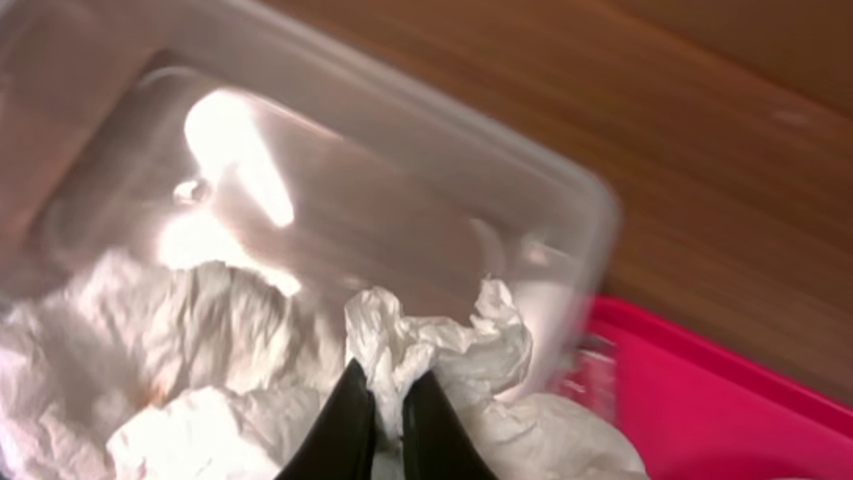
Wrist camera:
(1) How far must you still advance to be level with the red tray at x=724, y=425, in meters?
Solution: 0.152 meters.
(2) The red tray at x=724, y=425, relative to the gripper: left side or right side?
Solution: Right.
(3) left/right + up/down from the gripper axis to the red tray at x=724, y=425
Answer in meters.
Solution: Right by 0.207 meters, then down by 0.193 meters.
